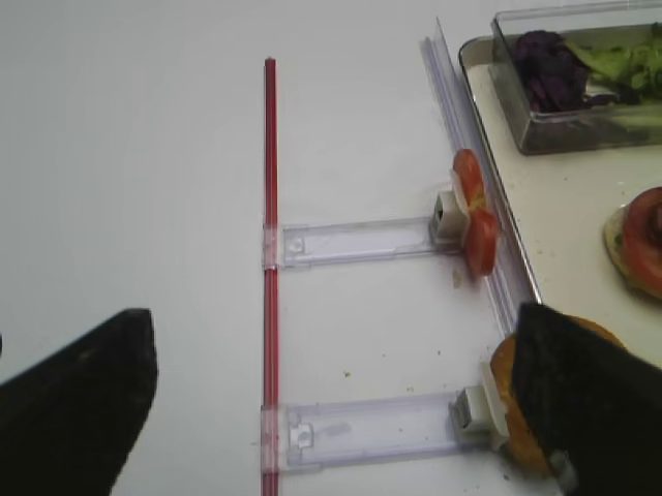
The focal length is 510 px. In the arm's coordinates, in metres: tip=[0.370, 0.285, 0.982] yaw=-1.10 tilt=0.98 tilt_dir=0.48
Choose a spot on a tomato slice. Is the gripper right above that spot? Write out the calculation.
Tomato slice: at (642, 247)
Where the gripper would land: (337, 485)
Offset right in the picture ≈ 0.212 m
Offset up in the picture ≈ 0.139 m
Picture right, in the arm's axes = (cos(yaw), sin(yaw)) = (cos(-1.10), sin(-1.10)) = (0.454, -0.891)
Picture up, in the arm's axes = (-sin(yaw), cos(yaw)) = (0.891, 0.454)
Move = offset right × picture right + offset up × picture up = 0.212 × (0.454, -0.891) + 0.139 × (0.891, 0.454) = (0.220, -0.126) m
New position = tip + move = (0.370, 0.285) + (0.220, -0.126) = (0.590, 0.159) m
Length of the move = √(0.220² + (-0.126)²) = 0.254 m
Lined up (within 0.02 m)? 0.254 ≥ 0.02, so no
